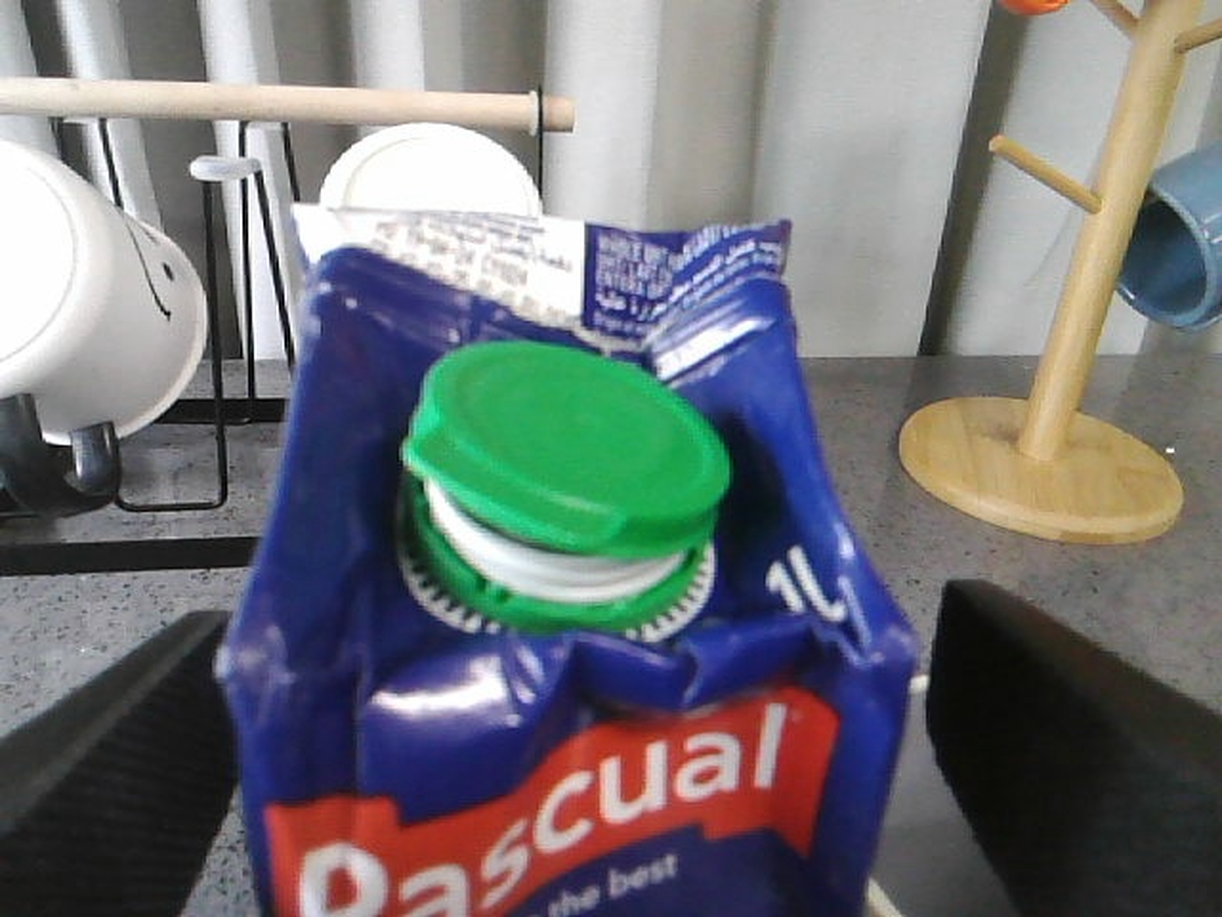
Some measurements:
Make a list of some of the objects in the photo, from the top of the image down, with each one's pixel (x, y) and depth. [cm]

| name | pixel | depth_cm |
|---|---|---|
| white cup | [415, 165] | 32.3 |
| blue mug | [1171, 272] | 45.9 |
| white cup | [104, 318] | 29.9 |
| wooden mug tree | [1037, 465] | 46.6 |
| black dish rack | [134, 551] | 37.5 |

